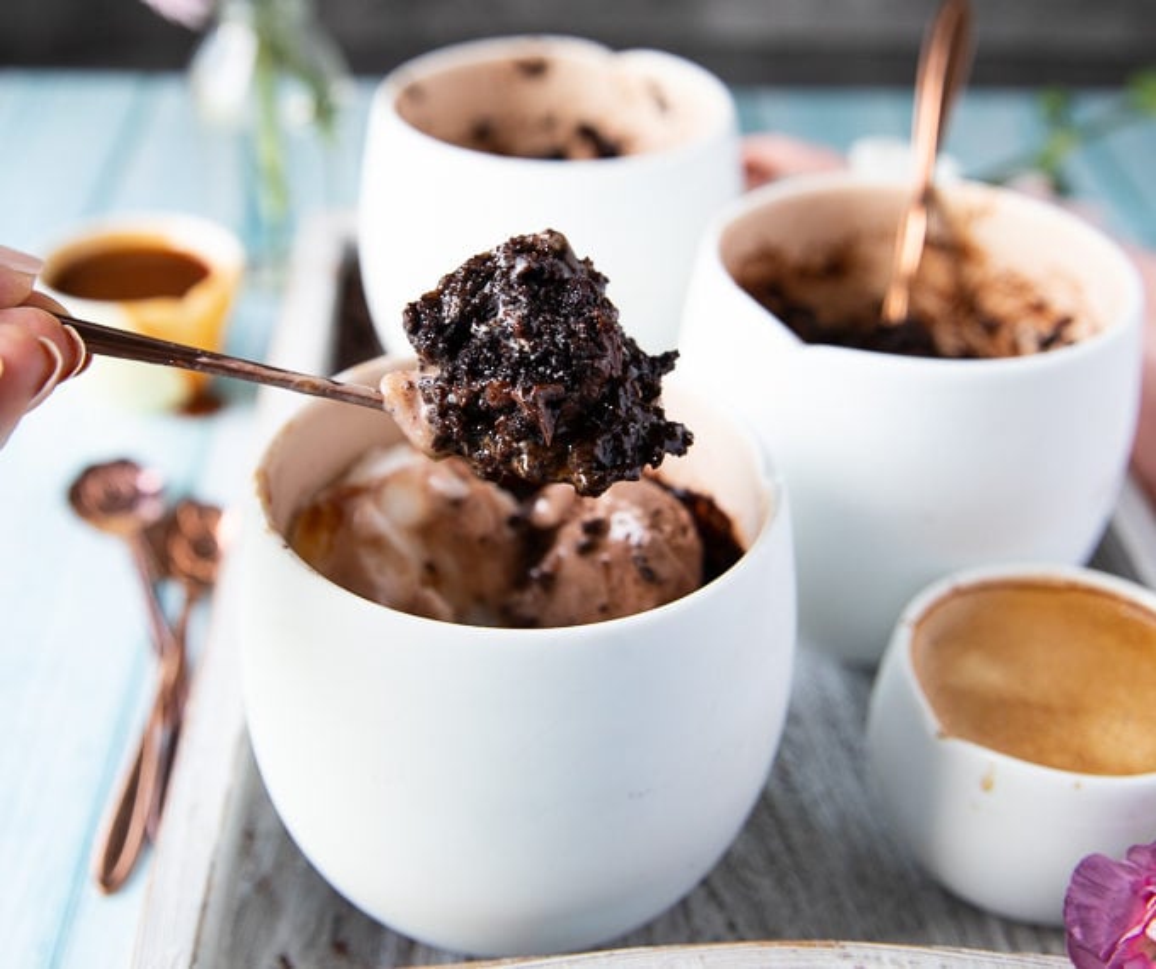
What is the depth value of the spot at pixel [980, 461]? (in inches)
15.3 inches
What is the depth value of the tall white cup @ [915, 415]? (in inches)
15.1 inches
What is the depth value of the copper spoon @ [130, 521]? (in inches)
19.5 inches
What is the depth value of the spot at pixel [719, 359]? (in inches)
16.0 inches
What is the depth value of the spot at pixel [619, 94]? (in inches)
20.1 inches
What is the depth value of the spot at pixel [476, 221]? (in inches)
17.2 inches
